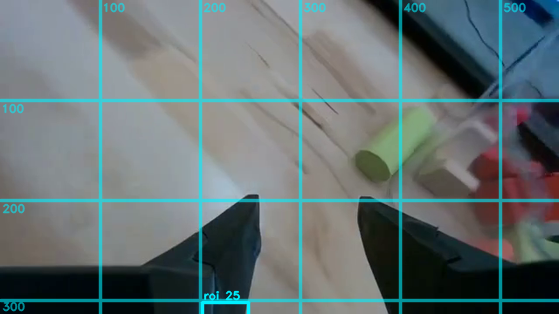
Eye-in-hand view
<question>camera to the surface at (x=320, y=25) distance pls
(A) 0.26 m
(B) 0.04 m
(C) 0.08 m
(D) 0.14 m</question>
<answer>A</answer>
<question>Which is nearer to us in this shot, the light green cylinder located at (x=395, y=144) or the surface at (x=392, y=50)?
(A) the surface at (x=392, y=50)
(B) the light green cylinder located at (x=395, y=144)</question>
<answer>B</answer>
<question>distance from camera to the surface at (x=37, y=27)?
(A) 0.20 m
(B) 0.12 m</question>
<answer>A</answer>
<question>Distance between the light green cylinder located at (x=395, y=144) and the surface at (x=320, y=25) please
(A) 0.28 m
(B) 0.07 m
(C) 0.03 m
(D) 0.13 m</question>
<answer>D</answer>
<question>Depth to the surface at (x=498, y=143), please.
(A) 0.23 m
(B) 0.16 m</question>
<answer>A</answer>
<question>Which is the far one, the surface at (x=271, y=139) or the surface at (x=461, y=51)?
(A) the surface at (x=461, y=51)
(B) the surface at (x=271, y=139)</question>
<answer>A</answer>
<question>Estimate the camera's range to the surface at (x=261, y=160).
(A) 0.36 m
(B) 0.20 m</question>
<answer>B</answer>
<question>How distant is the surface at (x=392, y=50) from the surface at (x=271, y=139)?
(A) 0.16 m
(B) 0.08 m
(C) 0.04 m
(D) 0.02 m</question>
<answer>A</answer>
